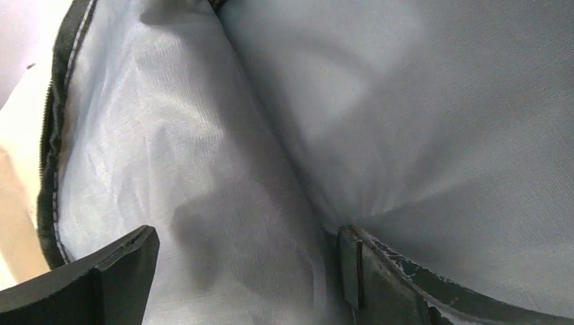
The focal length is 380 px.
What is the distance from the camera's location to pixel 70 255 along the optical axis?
19.4 centimetres

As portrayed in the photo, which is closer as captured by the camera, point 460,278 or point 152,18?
point 460,278

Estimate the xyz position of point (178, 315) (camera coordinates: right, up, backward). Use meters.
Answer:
(-0.042, -0.060, -0.142)

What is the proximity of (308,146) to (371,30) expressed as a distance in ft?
0.164

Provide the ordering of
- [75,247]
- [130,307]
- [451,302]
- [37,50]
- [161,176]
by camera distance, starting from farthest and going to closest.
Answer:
[37,50] > [75,247] > [161,176] > [130,307] > [451,302]

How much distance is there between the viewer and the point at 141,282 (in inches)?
4.82

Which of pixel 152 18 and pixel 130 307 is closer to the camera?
pixel 130 307

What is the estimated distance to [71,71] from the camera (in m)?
0.179

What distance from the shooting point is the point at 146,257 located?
0.417ft

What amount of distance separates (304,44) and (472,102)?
7.0 cm

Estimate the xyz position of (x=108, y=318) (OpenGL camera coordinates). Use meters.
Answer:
(-0.048, -0.042, -0.097)

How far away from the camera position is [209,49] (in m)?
0.149

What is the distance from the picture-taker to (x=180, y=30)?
0.148 metres

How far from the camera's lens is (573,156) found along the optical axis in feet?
0.366

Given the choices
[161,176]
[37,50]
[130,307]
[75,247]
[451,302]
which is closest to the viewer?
[451,302]

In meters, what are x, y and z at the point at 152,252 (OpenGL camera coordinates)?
(-0.049, -0.033, -0.135)

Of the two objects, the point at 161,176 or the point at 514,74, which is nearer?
the point at 514,74

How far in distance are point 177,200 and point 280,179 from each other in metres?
0.041

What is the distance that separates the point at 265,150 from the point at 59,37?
0.398 feet

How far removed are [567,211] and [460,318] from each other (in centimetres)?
7.4

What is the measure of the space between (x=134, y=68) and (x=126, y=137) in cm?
2.9

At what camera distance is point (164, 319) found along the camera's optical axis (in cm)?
14.6

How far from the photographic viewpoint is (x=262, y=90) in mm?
166
